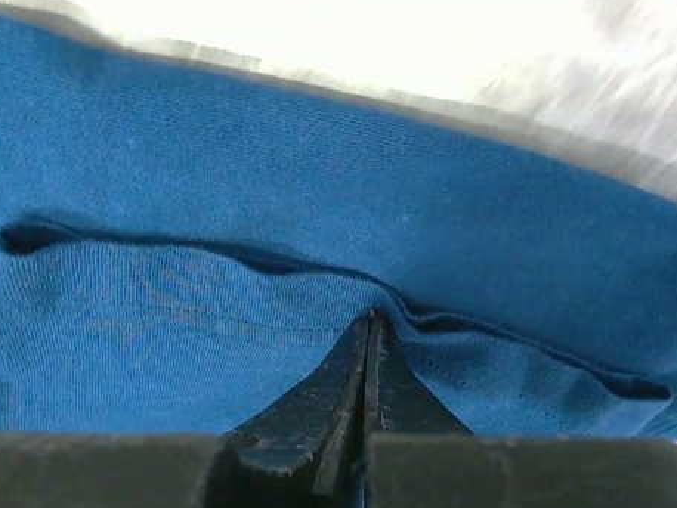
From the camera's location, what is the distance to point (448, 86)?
11.0 cm

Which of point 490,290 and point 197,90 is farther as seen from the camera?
point 490,290

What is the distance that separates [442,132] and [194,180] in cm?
5.2

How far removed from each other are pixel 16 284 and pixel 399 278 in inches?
3.47

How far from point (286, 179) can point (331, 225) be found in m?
0.015

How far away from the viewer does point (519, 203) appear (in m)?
0.121

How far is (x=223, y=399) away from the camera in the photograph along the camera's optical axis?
0.548 feet

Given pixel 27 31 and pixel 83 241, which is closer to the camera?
pixel 27 31

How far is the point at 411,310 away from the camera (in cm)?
14.2

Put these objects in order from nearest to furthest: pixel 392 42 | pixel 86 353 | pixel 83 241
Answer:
1. pixel 392 42
2. pixel 83 241
3. pixel 86 353

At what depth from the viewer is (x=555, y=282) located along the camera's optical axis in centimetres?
13.3

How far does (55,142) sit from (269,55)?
4.7 centimetres

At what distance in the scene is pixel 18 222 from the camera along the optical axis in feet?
0.442

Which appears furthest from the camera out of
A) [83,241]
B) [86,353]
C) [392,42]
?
[86,353]

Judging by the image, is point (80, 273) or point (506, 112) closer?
point (506, 112)

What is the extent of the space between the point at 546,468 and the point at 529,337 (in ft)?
0.389

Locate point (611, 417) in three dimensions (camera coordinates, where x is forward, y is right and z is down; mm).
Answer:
(151, 74, 45)

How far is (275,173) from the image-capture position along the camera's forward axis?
0.122 m

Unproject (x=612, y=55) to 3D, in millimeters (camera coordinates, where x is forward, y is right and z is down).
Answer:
(104, 51, -37)

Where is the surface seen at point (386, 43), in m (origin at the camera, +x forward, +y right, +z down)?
(0.106, 0.009, -0.039)

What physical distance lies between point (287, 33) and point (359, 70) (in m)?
0.015

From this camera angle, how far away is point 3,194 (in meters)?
0.130

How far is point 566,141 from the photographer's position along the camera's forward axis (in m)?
0.115
